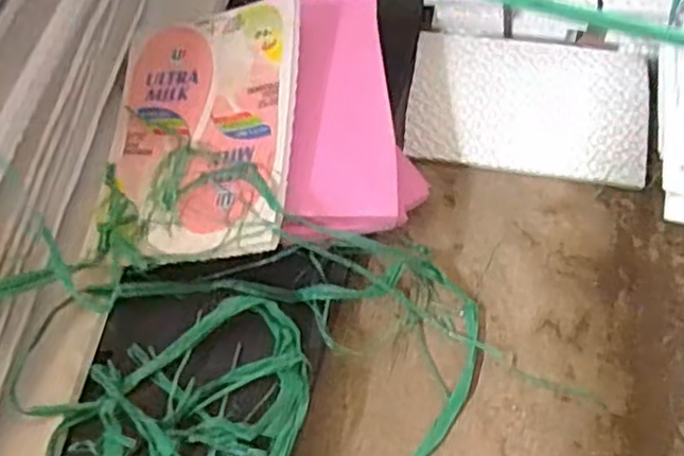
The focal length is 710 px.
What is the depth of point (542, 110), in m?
0.805
